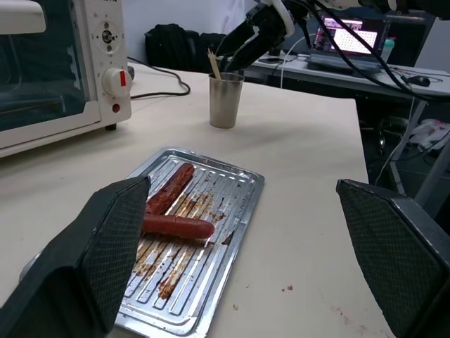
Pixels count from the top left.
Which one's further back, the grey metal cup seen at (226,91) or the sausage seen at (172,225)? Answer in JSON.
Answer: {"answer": "grey metal cup"}
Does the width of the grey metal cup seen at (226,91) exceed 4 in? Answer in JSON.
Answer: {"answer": false}
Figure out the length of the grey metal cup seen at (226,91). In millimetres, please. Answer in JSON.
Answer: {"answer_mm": 91}
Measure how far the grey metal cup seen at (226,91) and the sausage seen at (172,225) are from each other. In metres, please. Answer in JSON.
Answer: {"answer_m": 0.285}
